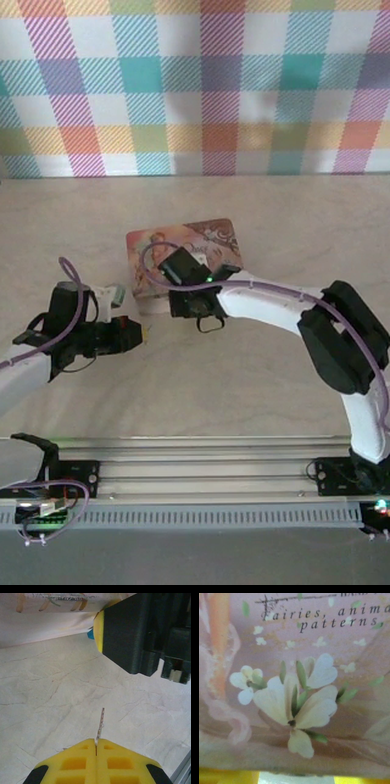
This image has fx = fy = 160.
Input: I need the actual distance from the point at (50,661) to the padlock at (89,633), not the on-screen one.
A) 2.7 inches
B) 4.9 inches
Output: A
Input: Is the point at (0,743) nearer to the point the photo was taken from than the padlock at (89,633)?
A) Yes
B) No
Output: A
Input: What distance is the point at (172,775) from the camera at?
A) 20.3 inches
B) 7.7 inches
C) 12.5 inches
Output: C
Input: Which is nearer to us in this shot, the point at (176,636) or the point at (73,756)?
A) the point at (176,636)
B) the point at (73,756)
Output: B
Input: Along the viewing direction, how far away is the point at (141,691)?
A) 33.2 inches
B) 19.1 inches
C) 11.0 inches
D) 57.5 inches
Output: C
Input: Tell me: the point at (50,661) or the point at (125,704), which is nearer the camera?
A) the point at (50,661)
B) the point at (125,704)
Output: A
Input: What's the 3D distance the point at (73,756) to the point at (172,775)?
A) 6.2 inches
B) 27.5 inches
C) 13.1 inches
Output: C
